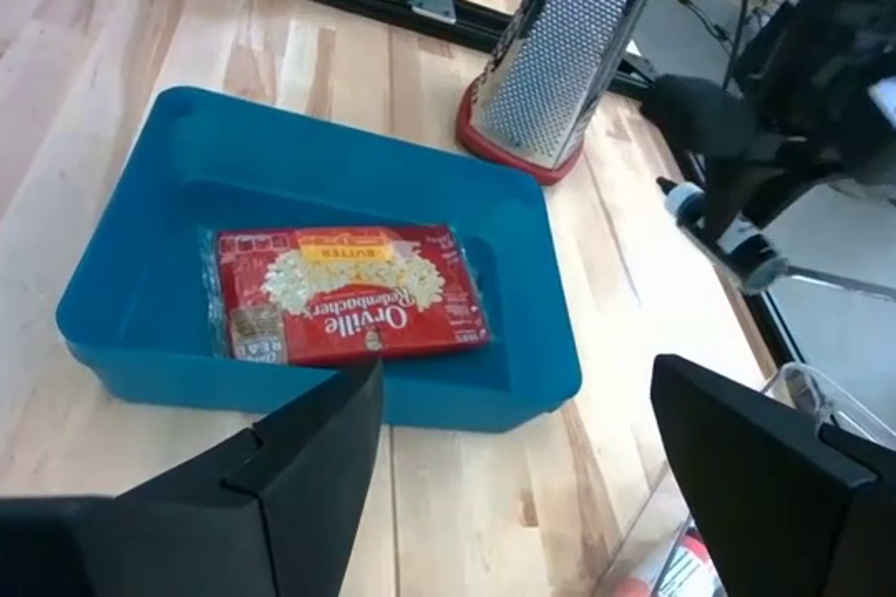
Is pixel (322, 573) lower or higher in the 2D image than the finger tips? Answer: lower
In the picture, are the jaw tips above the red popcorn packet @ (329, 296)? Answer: no
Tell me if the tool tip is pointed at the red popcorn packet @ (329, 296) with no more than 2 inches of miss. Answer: no
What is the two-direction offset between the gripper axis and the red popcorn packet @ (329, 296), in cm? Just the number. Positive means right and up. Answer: [-10.4, -6.2]
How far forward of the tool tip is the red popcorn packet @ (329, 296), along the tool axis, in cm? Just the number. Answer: 21.5
